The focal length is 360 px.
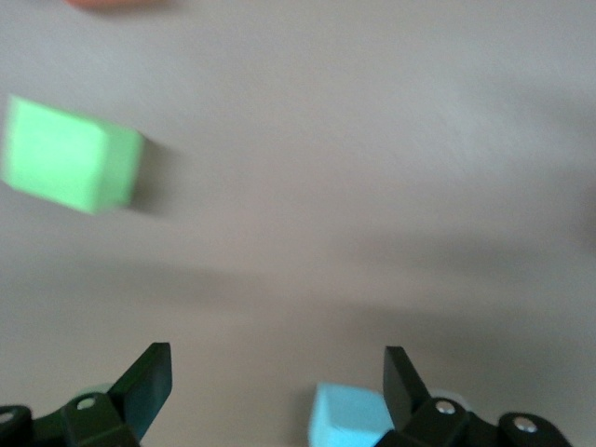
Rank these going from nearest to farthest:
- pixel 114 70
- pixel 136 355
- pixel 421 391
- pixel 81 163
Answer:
pixel 421 391
pixel 81 163
pixel 114 70
pixel 136 355

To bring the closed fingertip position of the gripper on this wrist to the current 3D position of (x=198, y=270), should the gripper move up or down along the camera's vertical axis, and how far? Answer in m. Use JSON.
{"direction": "up", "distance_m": 0.024}

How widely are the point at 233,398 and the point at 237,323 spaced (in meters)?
0.077

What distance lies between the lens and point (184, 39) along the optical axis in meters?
0.287

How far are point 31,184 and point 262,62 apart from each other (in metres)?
0.191

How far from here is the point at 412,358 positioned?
340 millimetres

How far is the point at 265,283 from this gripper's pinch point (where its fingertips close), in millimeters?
163

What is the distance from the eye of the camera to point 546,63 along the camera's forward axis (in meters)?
0.295

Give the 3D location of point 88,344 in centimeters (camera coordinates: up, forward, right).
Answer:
(-10.9, 33.3, -19.8)

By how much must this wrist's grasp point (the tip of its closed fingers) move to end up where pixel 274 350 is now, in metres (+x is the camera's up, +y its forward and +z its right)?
(-0.053, 0.173, -0.015)

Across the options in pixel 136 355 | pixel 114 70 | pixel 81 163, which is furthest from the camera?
pixel 136 355

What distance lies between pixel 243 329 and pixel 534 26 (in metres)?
0.355

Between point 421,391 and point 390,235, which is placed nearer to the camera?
point 421,391

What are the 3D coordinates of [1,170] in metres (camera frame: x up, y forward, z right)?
(0.048, 0.302, -0.253)

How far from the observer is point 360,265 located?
0.322 meters

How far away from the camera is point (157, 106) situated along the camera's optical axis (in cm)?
29.6

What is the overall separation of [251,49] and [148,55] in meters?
0.083

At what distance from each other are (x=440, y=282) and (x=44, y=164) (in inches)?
12.82

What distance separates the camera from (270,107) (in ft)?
0.976

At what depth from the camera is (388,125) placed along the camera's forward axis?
0.301 metres

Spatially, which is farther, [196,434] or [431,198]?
[196,434]

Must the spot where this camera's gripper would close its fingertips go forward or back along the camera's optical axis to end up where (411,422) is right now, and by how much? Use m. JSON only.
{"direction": "back", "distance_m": 0.067}

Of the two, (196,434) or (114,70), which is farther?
(196,434)

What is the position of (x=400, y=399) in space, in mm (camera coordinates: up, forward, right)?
(-60, 125, 35)

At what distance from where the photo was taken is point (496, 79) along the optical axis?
296mm

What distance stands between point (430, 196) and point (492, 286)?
10.4 centimetres

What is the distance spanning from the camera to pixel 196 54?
28.9cm
